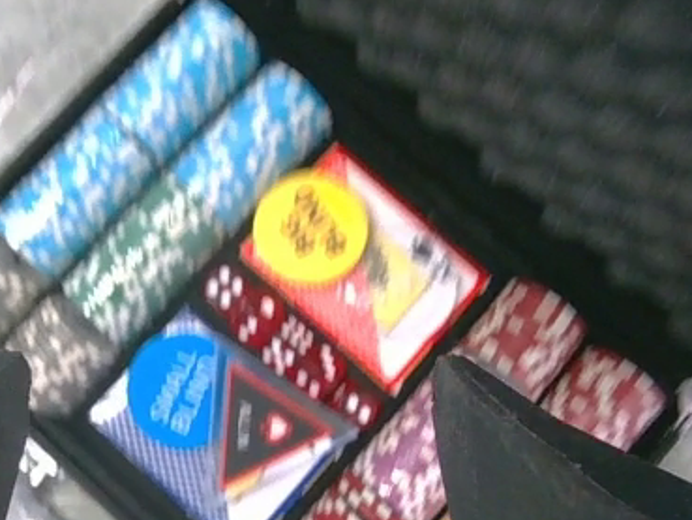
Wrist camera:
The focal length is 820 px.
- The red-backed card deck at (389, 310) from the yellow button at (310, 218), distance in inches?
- approximately 2.1 inches
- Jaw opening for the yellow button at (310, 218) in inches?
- approximately 2.0 inches
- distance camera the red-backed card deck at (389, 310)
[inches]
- approximately 14.1 inches
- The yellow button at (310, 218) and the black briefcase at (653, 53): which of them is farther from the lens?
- the yellow button
